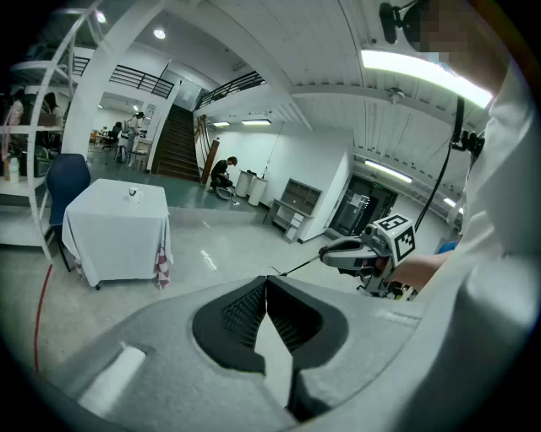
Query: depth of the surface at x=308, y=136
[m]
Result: Depth: 2.94 metres.
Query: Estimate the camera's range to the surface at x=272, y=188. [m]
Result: Somewhere near 3.47 metres.
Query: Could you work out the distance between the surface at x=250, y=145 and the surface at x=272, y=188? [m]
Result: Roughly 1.82 metres in a straight line.
